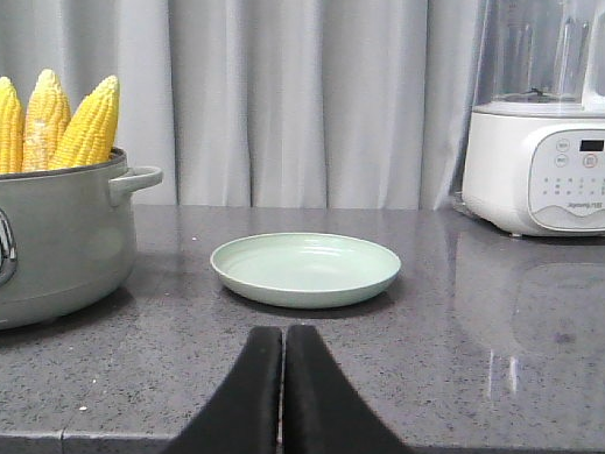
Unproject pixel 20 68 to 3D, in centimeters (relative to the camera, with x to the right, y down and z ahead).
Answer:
(-45.1, -25.5, 91.8)

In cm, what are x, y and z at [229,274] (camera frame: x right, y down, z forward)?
(-7.6, 4.9, 59.6)

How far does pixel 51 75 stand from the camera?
0.61 meters

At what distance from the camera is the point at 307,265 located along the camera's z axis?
0.64m

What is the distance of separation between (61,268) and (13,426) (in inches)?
5.60

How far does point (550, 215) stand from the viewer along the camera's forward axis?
0.76 m

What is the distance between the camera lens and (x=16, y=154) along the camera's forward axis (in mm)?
581

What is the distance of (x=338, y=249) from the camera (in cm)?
67.0

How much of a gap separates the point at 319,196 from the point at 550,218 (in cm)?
36.0

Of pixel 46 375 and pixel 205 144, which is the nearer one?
pixel 46 375

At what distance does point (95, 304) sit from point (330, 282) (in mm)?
231

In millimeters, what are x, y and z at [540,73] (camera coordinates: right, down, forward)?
(329, -213, 814)

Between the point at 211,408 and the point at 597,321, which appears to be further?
the point at 597,321

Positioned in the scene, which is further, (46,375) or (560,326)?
(560,326)

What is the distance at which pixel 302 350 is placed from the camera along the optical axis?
10.3 cm

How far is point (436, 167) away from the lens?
0.97 m

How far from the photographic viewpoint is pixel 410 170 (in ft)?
3.15

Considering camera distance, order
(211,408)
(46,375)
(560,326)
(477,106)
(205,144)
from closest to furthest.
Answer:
1. (211,408)
2. (46,375)
3. (560,326)
4. (477,106)
5. (205,144)

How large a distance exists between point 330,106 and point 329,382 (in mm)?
874

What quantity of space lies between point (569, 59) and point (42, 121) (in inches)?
26.11

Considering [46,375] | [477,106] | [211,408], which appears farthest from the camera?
[477,106]

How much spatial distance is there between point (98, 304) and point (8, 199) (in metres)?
0.15

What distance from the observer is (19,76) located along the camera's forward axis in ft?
3.02
